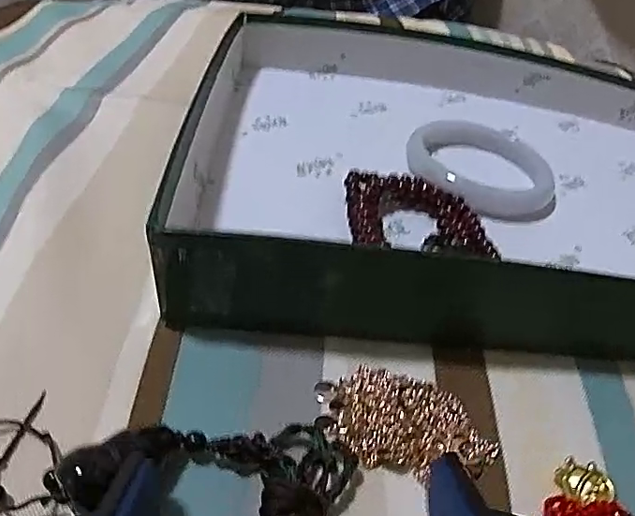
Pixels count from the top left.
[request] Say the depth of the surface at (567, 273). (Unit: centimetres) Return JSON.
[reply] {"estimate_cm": 14.9}
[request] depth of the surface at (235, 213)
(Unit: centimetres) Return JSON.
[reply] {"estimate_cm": 20.9}
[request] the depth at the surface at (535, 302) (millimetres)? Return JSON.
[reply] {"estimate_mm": 156}
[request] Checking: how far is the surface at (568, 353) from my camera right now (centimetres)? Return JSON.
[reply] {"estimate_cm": 17.2}
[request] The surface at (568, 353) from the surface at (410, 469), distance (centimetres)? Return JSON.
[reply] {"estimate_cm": 7.2}
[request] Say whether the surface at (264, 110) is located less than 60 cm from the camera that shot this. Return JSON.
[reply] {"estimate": true}
